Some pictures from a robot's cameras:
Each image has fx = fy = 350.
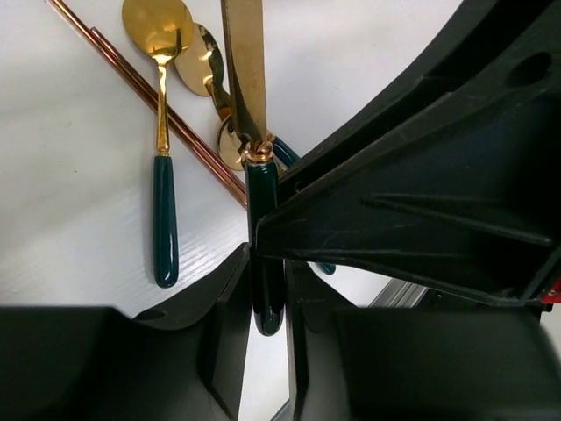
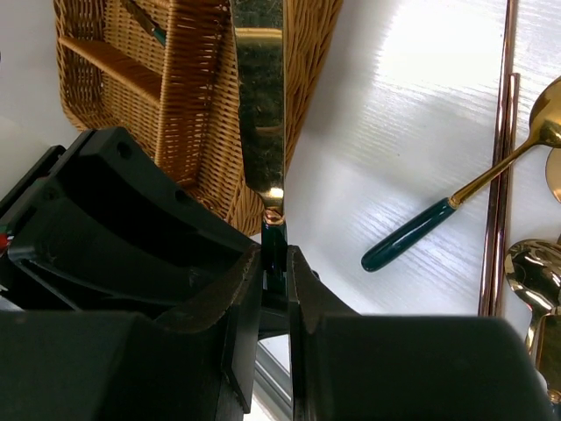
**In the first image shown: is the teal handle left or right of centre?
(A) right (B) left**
(B)

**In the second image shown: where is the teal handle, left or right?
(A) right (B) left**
(A)

